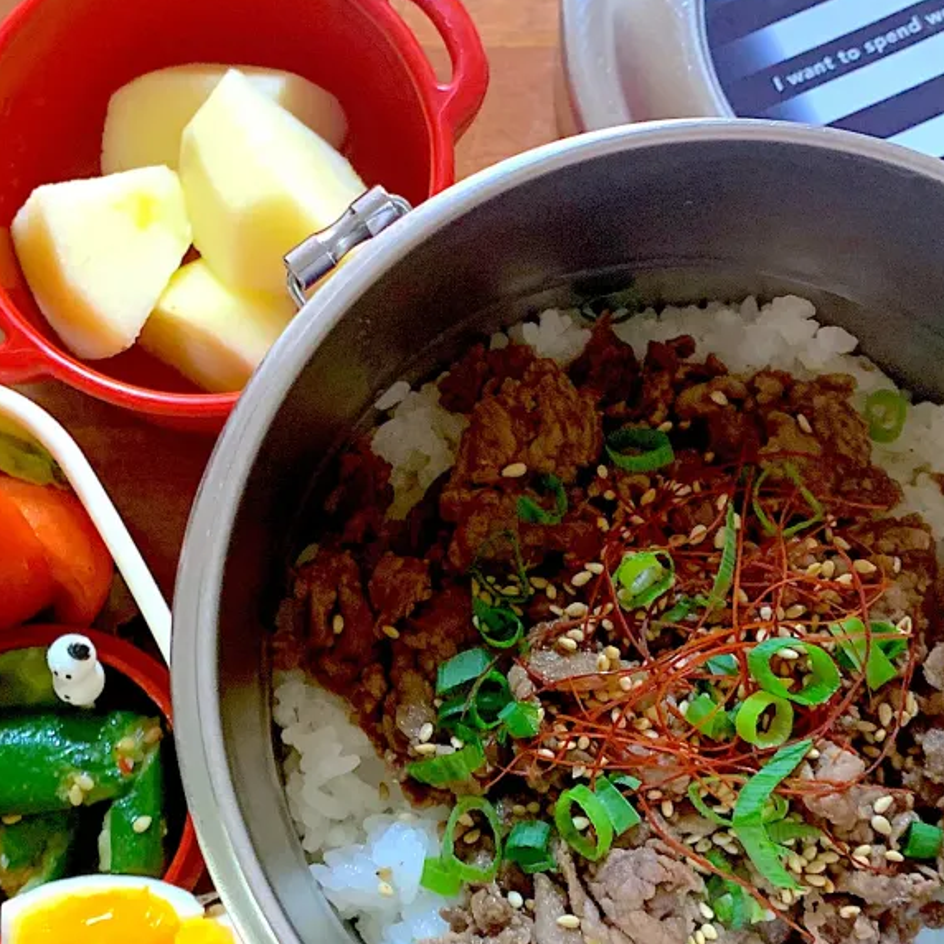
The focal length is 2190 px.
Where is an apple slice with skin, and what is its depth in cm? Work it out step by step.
Pixel: (101, 254)
Endpoints: (60, 337), (151, 165)
Size in the image = sqrt((151 - 60)^2 + (337 - 165)^2) = 195 px
Real size ≈ 3.5 cm
Depth = focal length * real size / size in the image = 2190 * 3.5 / 195 = 39.3 cm
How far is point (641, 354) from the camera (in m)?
0.380
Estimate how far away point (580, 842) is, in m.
0.356
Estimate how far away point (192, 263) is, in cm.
40.2
